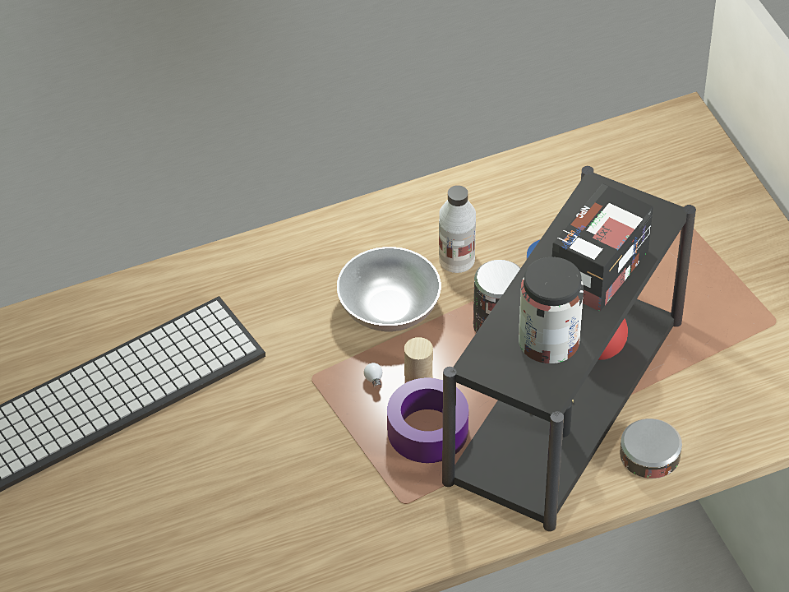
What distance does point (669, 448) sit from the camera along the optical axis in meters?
3.36

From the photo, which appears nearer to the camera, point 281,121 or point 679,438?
point 679,438

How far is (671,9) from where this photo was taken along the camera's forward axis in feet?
17.66

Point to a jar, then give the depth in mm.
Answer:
(551, 310), 3104 mm

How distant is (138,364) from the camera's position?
137.49 inches

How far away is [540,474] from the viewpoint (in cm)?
335.5

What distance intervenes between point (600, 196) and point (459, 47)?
6.865 feet

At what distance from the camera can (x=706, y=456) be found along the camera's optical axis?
3.40 metres

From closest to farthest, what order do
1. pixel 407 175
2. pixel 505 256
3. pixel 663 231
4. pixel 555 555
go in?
pixel 663 231
pixel 505 256
pixel 555 555
pixel 407 175

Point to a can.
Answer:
(650, 448)

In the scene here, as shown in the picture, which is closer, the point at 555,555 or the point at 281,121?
the point at 555,555

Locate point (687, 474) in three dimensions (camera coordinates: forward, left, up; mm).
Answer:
(3376, -409, -249)

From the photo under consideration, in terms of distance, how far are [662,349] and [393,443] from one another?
1.412 feet

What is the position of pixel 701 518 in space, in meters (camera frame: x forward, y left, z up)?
(4.483, -0.569, -0.412)

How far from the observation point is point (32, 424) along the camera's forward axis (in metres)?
3.42

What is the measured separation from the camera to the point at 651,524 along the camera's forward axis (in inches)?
176.21

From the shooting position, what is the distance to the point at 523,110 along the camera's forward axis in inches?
203.95

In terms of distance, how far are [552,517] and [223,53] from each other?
225.6 centimetres

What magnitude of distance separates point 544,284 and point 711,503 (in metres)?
1.45
